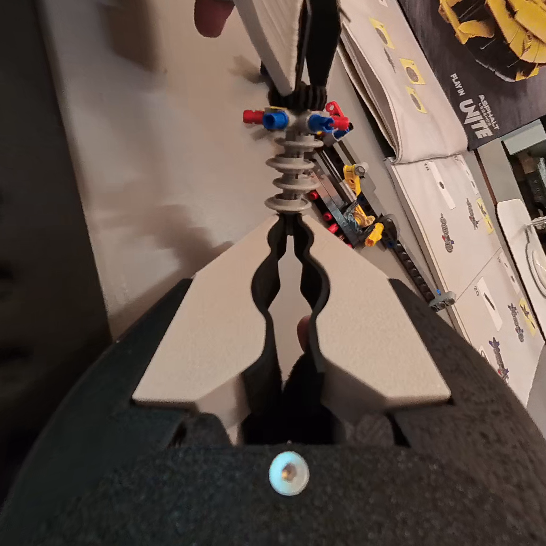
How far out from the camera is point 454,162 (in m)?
0.36

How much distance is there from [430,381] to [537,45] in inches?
18.38

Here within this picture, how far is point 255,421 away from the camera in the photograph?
14.7cm

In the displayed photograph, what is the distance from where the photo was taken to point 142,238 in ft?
0.45

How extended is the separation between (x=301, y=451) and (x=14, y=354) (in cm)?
7.9

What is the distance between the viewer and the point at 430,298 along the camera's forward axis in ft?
0.84

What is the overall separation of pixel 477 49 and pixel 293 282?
0.41 meters

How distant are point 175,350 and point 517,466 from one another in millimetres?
68

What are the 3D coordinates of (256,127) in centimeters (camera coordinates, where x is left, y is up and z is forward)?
(0.9, 8.8, 18.9)

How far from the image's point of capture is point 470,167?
411 mm

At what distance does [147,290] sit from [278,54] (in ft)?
0.32

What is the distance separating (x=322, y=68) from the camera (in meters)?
0.11

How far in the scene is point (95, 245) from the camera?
12.5 centimetres

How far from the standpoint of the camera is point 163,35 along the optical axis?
16.4 centimetres

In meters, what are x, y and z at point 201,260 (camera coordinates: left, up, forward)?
(0.031, 0.007, 0.149)

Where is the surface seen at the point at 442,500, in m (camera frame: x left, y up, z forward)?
(-0.024, -0.032, 0.048)

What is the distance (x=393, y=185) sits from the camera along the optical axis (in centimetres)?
27.3
